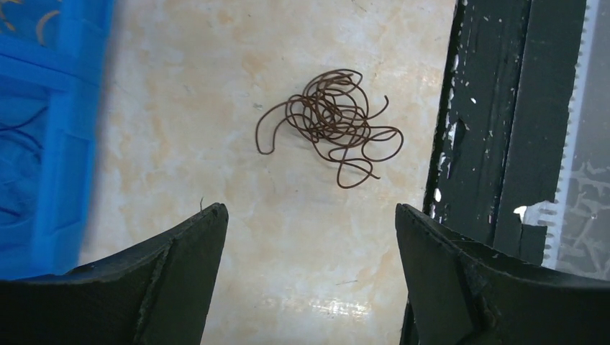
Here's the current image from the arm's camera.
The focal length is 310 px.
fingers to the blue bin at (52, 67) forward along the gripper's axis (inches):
4.1
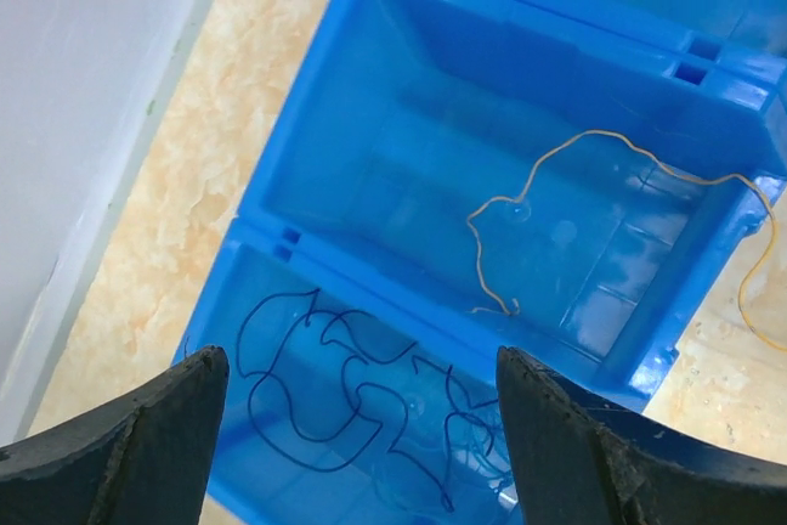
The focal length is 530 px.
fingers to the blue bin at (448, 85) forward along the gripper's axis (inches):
10.1
